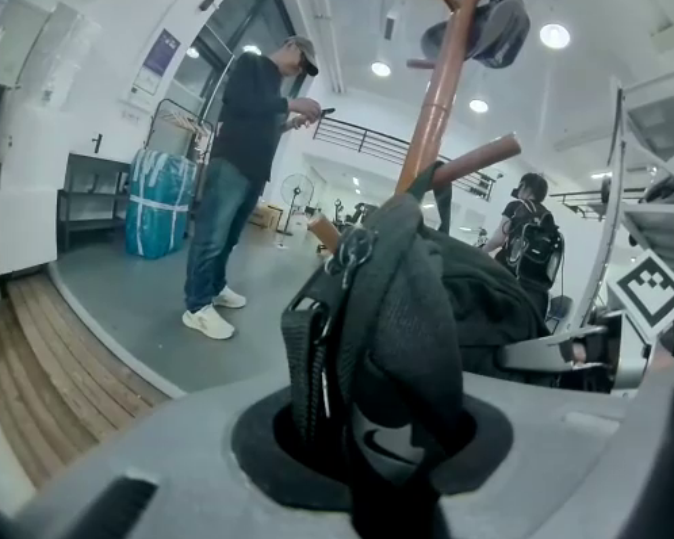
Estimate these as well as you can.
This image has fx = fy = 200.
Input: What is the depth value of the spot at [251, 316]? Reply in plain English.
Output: The image puts the spot at [251, 316] at a depth of 4.4 feet.
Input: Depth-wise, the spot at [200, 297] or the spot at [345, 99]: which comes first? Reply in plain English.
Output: The nearer to the camera, of the spot at [200, 297] and the spot at [345, 99], is the spot at [200, 297].
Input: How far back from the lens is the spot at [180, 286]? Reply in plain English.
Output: The spot at [180, 286] appears at a camera distance of 4.3 feet.
